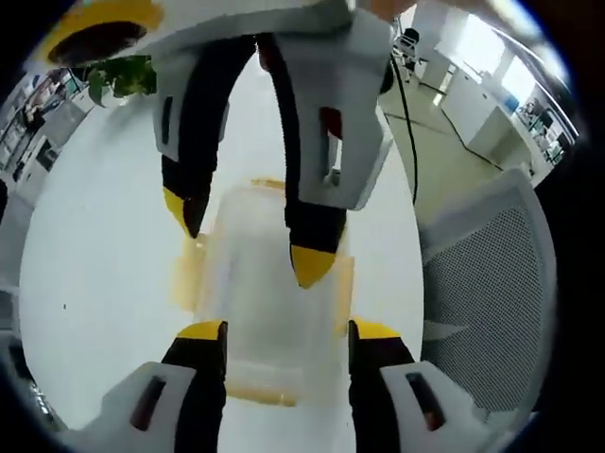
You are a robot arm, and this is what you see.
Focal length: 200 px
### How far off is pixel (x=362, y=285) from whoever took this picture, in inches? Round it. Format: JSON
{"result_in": 8}

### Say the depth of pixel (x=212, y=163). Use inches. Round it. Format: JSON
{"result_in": 4}

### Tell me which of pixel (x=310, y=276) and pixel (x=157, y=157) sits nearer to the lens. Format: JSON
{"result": "pixel (x=310, y=276)"}

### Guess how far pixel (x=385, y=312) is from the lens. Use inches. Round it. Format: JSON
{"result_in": 8}

